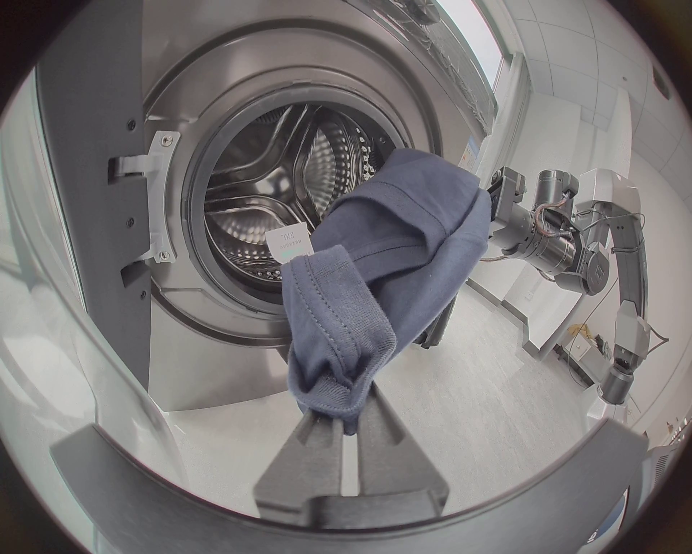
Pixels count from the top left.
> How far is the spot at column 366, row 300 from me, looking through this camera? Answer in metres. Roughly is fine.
0.08 m.
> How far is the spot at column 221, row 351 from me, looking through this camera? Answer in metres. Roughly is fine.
0.25 m.
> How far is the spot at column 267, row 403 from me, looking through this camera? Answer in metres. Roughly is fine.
0.40 m.
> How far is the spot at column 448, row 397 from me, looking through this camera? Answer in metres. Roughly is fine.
0.60 m.
